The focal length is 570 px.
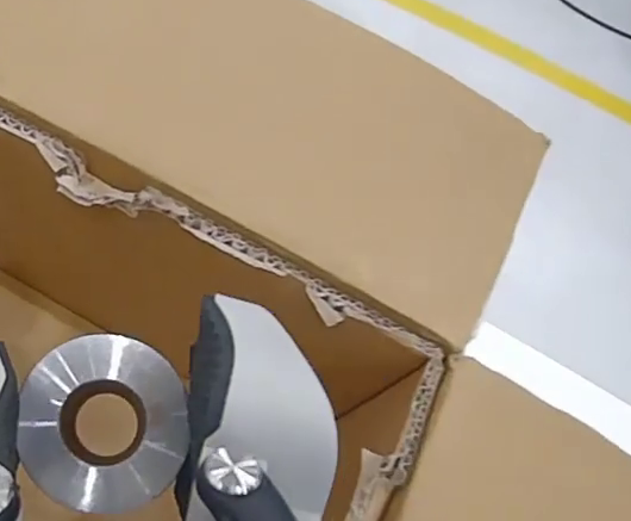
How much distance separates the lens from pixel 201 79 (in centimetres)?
26.7

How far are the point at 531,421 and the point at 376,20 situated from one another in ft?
5.587

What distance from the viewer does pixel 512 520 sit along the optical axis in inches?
8.92

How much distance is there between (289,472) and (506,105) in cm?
181.9

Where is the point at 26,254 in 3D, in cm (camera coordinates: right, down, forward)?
(-17.4, -0.8, 32.0)

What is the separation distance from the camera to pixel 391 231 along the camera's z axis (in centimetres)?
26.6

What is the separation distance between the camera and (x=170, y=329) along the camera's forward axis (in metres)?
0.320

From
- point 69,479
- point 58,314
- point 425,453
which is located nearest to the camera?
point 69,479

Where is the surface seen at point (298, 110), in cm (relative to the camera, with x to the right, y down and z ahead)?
(-1.0, -6.7, 27.5)

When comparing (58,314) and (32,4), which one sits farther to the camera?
(58,314)

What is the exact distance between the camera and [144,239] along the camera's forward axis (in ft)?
0.872

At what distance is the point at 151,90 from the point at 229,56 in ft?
0.133

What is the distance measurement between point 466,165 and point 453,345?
8.5 centimetres

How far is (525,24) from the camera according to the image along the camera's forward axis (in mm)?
2017

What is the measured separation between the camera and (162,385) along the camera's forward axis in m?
0.114

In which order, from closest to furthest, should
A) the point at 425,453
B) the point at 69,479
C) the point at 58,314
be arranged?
the point at 69,479, the point at 425,453, the point at 58,314

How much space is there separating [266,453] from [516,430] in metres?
0.189

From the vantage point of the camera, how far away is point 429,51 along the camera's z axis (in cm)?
179.1

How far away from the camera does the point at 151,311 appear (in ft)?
1.032

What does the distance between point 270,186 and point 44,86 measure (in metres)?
0.112

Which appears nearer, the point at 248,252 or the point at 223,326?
the point at 223,326

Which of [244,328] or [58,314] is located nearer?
[244,328]

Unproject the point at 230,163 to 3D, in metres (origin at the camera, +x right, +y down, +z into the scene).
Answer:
(-0.038, -0.042, 0.255)
